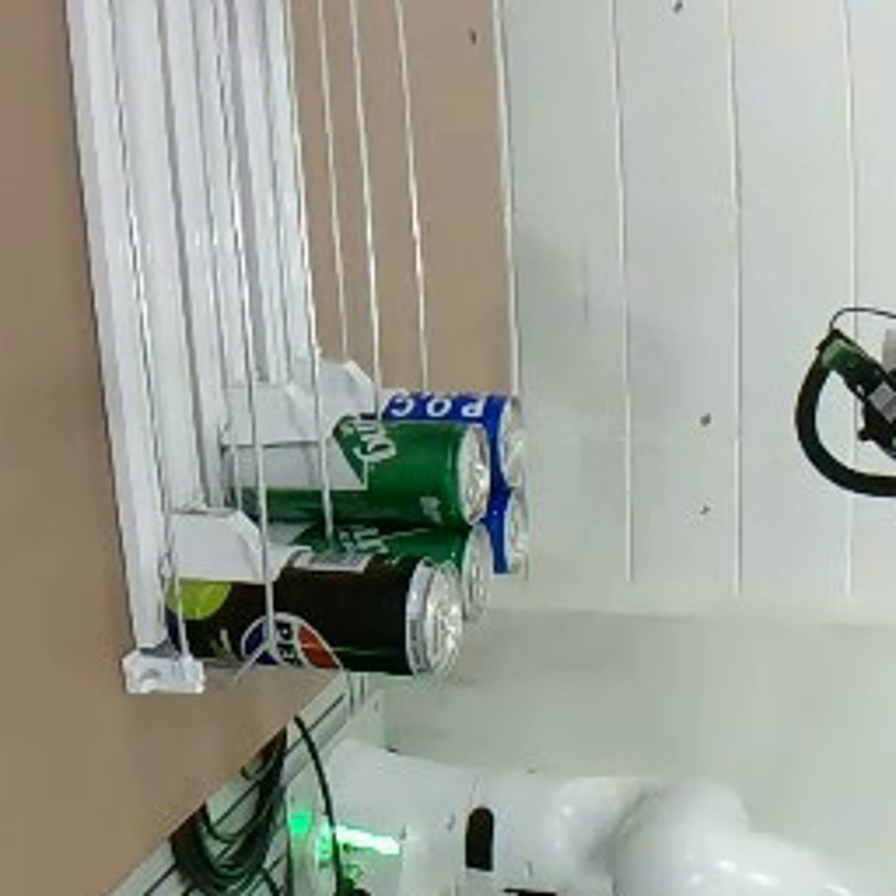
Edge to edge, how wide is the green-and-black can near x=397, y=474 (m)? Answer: Just about 0.053 metres.
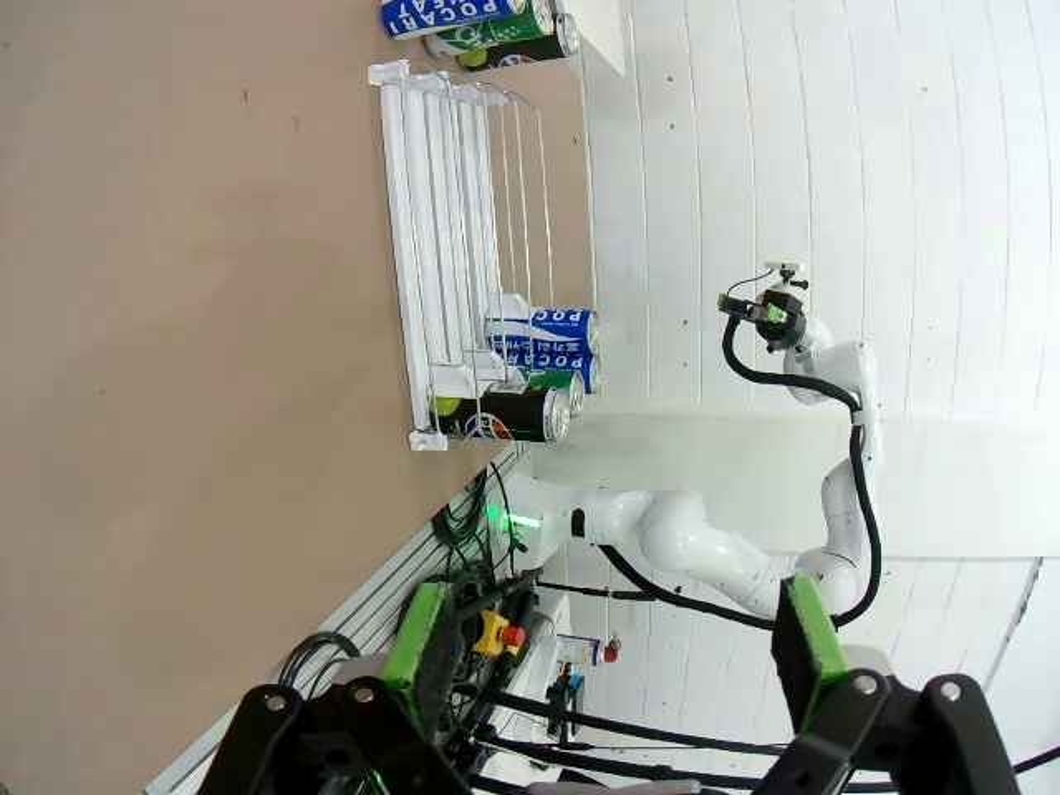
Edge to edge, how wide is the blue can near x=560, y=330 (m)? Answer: Just about 0.052 metres.
